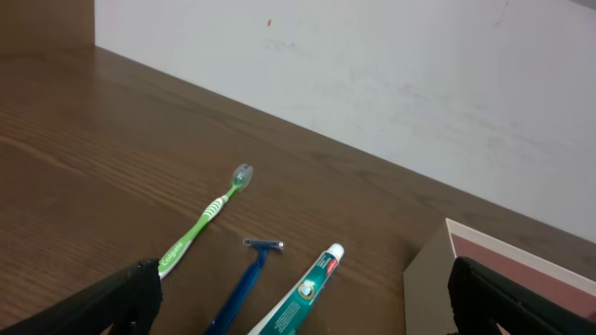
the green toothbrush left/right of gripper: left
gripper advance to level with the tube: 10 centimeters
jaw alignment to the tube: 1 centimeter to the left, 15 centimeters down
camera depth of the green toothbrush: 40 centimeters
